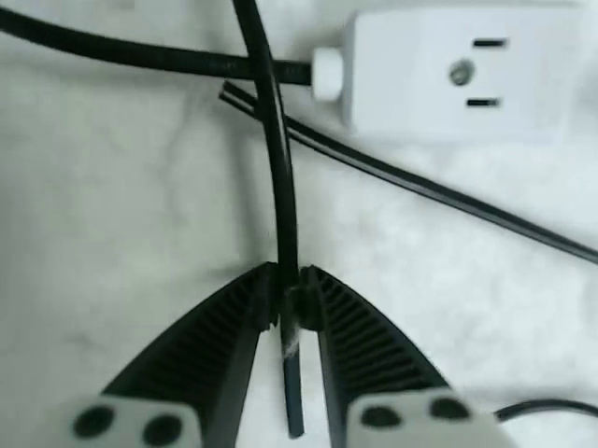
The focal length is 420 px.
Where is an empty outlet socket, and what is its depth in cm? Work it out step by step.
Pixel: (458, 74)
Edge pixels: (321, 73), (578, 70)
Size in pixels = sqrt((578 - 321)^2 + (73 - 70)^2) = 257 px
Actual size ≈ 5.3 cm
Distance = focal length * actual size / size in pixels = 420 * 5.3 / 257 = 8.7 cm
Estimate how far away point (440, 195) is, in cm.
11.3
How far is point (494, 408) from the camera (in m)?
0.13
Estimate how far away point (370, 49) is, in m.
0.09
